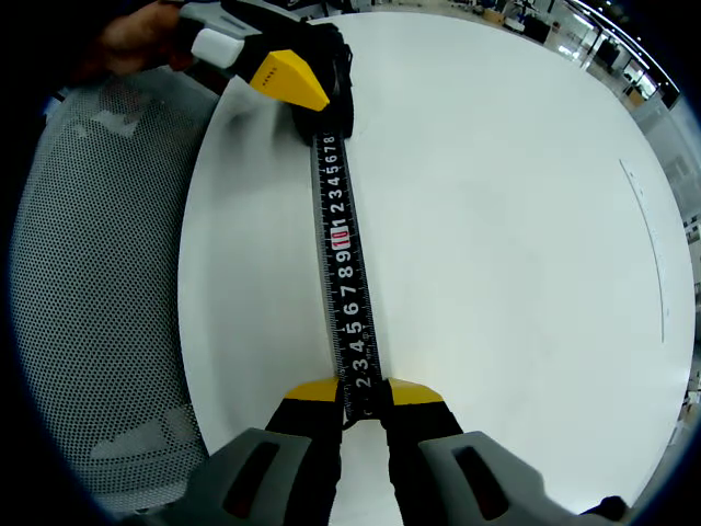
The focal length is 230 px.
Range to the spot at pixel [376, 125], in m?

Approximately 0.165m.

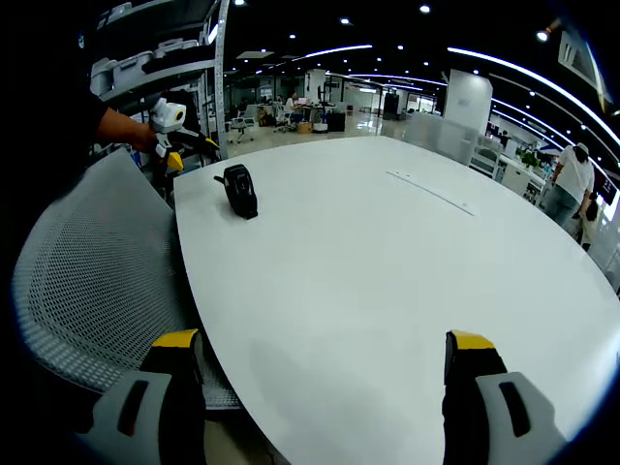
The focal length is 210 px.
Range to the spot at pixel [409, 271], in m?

Approximately 0.279m.

